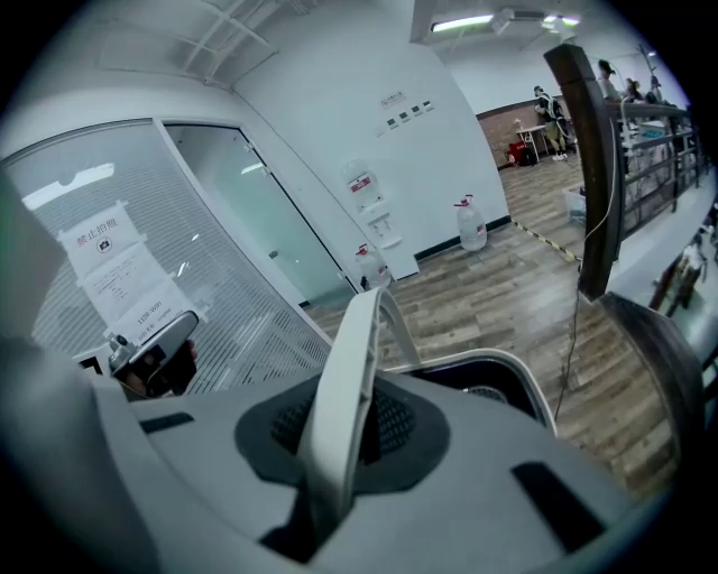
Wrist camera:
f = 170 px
Say whether the spot at pixel x=249, y=364 is located less than 1 m from the camera that shot this. (Y/N)
Y
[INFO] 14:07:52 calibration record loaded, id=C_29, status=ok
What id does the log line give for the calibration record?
The calibration record's id is C_29.
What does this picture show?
A fisheye view of an indoor space with a grey object with a pale handle up close, a glass partition with paper notices, large clear bottles by a white wall, a wood-look floor, and people in the background.
Please determine how far apart the spot at pixel x=444, y=248 and the handle at x=350, y=370 are.
2.05 m
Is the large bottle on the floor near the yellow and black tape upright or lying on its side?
Upright
Less than 0.5 m from the camera: is that where the spot at pixel x=205, y=251 is? (Y/N)
N
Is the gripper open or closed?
It isn't clear from this photo, because no gripper jaws can be plainly made out.
What's the z-distance of the handle at x=350, y=370 from the camera?
0.08 m
